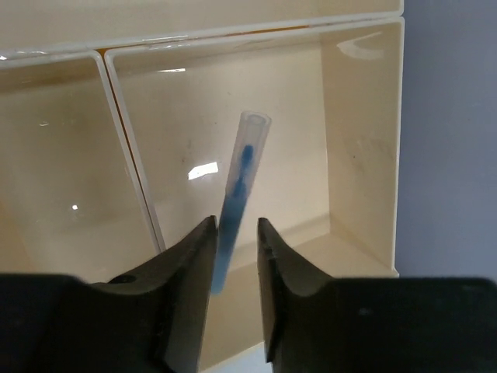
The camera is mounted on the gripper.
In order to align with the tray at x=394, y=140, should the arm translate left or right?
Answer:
right
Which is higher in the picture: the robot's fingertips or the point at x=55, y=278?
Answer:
the robot's fingertips
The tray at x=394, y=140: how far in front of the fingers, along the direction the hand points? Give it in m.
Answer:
approximately 0.063 meters
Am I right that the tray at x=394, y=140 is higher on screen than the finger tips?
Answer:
yes
